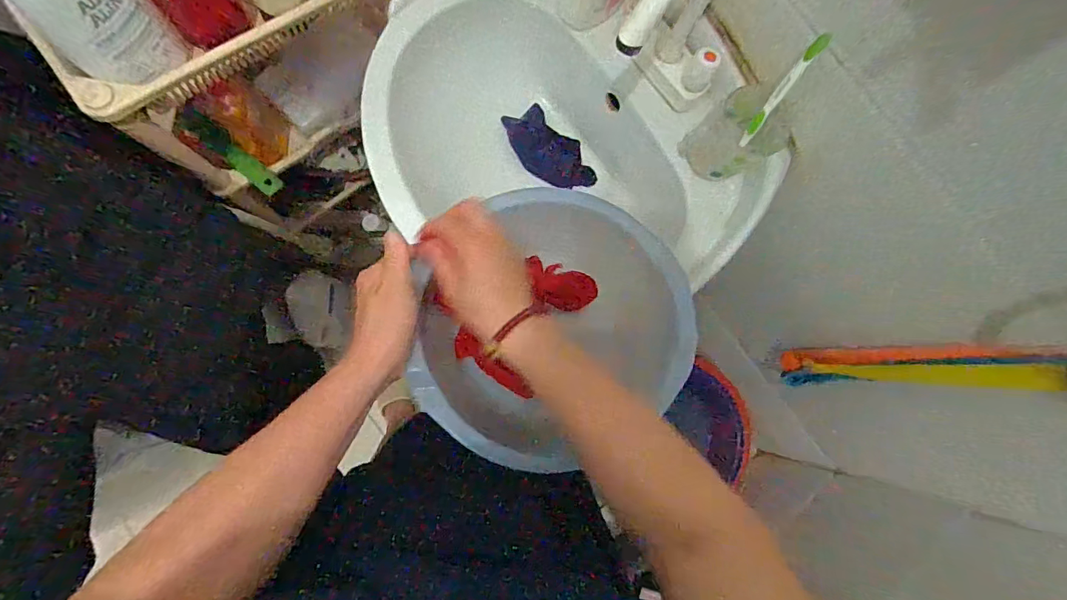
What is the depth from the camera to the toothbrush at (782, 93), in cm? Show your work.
Edge pixels: (829, 33), (738, 144)
Actual span across the line of sight: about 16.0 cm
Apparent span = sqrt((829 - 738)^2 + (144 - 33)^2) = 144 px
Focal length: about 480 px
Distance = focal length * actual span / apparent span = 480 * 16.0 / 144 = 53.3 cm
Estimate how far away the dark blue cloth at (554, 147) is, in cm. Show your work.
Edge pixels: (507, 115), (586, 187)
Actual span across the line of sight: about 16.8 cm
Apparent span = sqrt((586 - 507)^2 + (187 - 115)^2) = 107 px
Distance = focal length * actual span / apparent span = 480 * 16.8 / 107 = 75.4 cm
